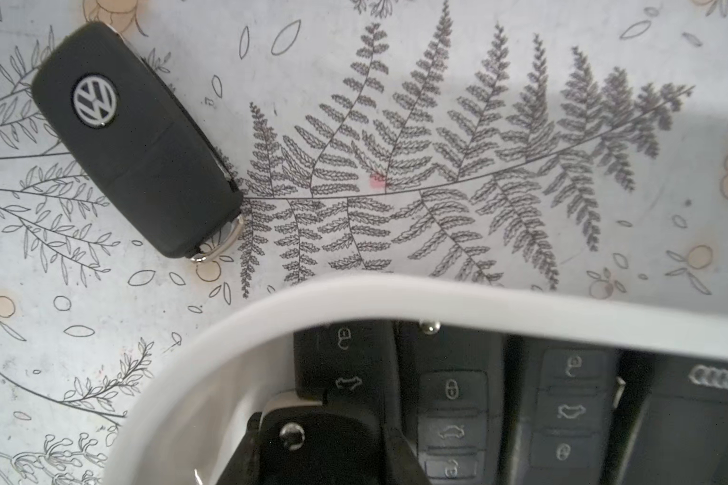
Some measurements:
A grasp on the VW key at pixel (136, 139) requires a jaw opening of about 3.4 cm.
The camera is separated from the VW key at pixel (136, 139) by 9.2 cm.
